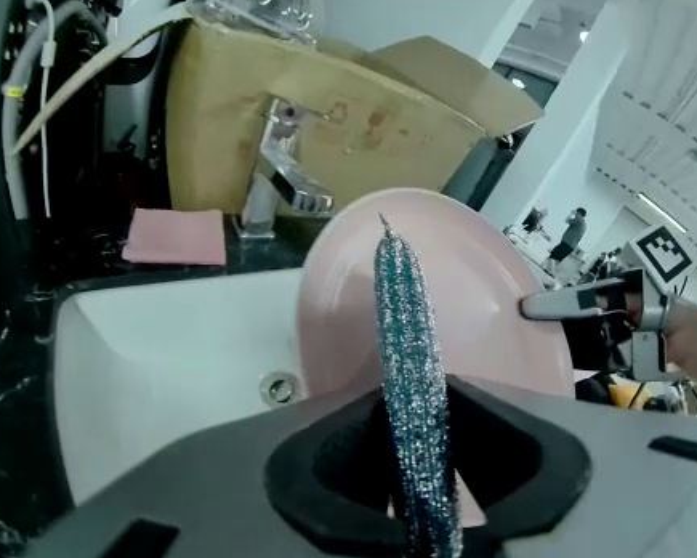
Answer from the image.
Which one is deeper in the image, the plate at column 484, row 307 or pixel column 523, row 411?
plate at column 484, row 307
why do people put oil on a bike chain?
it cuts down friction and helps keep the chain from rusting.
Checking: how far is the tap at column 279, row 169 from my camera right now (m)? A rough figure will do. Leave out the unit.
0.22
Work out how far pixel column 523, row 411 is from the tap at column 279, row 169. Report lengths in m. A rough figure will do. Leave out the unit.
0.25
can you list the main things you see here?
plate, tap, sink, cardboard box, pink cloth, glittery blue-green object, grippers
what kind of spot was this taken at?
at a sink in a big indoor room
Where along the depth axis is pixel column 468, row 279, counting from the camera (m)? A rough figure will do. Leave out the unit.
0.21
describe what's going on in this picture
a gripper holds a pink plate over a white sink, with a glittery blue-green object in the foreground and a cardboard box behind the tap.
